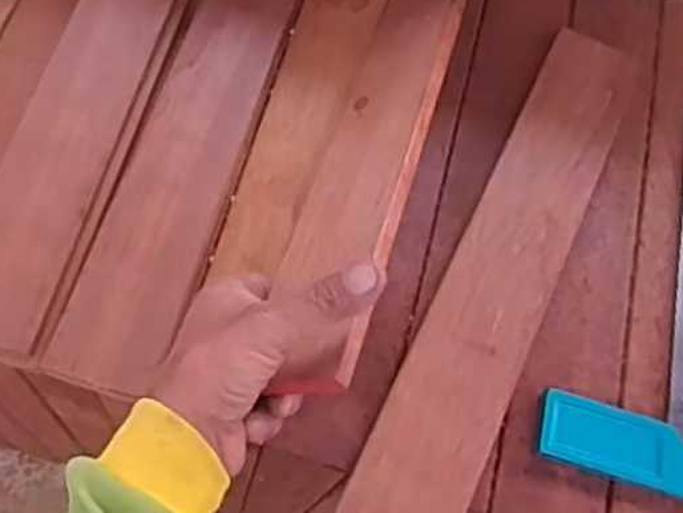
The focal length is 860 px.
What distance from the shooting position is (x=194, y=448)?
1.207 feet

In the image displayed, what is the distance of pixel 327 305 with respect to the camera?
1.294 feet

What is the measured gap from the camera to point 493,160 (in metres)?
0.598

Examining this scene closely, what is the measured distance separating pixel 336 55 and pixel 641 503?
35.1 centimetres

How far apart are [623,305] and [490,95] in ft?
0.556

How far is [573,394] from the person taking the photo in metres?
0.544

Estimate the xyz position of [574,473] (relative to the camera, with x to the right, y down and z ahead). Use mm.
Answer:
(135, 126, 532)

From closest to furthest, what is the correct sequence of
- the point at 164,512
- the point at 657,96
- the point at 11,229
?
the point at 164,512
the point at 11,229
the point at 657,96

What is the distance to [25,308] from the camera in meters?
0.499

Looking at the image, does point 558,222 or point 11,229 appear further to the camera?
point 558,222

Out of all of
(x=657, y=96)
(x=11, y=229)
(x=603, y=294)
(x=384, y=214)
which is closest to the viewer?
(x=384, y=214)

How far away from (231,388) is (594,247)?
304 mm

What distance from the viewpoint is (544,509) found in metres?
0.523

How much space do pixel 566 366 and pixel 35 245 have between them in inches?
13.29

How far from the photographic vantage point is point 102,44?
0.574 metres

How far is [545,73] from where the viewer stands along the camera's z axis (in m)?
0.627

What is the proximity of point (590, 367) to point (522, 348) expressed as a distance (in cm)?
4.6

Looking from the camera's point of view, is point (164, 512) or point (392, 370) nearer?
point (164, 512)

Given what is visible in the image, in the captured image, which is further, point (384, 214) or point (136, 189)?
point (136, 189)

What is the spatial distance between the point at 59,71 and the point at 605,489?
432 mm

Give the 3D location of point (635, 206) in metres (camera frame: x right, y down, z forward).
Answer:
(0.198, -0.035, 0.606)

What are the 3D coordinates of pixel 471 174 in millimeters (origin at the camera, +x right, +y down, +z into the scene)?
(87, -56, 594)

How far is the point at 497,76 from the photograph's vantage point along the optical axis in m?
0.630
